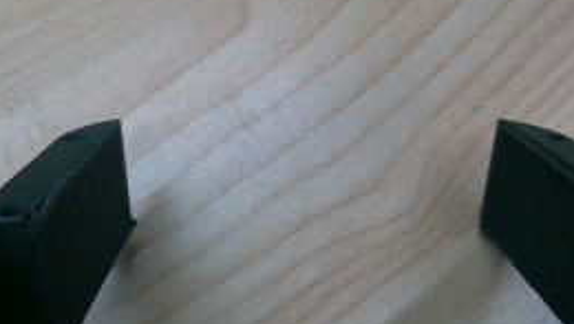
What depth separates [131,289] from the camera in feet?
0.334

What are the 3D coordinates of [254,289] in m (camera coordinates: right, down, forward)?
(-0.007, 0.027, 0.102)

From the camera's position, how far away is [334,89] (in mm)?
121

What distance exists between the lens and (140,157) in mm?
114

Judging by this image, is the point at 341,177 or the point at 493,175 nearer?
the point at 493,175

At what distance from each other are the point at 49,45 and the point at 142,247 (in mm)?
64

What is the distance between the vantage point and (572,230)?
0.072 meters

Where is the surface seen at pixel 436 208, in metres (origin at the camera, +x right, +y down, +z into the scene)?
(0.033, 0.010, 0.109)

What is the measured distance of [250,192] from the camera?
0.110 m

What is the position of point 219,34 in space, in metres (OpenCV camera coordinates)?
(-0.018, -0.035, 0.128)

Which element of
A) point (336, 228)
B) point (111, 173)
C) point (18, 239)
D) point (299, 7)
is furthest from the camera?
point (299, 7)

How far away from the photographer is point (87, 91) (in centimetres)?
12.1

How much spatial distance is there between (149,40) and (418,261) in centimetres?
8.8

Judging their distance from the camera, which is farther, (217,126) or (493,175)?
(217,126)

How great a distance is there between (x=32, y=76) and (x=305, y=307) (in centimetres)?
9.1

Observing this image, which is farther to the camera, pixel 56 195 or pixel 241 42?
pixel 241 42

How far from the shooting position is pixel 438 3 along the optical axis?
0.131 meters

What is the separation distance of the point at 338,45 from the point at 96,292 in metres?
0.083

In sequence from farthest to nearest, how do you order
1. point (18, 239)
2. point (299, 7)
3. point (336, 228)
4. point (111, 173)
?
1. point (299, 7)
2. point (336, 228)
3. point (111, 173)
4. point (18, 239)

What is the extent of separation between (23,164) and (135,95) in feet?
0.103

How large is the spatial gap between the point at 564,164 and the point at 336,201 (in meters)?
0.048

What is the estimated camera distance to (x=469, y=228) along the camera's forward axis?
0.107 metres

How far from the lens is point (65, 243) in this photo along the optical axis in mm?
69
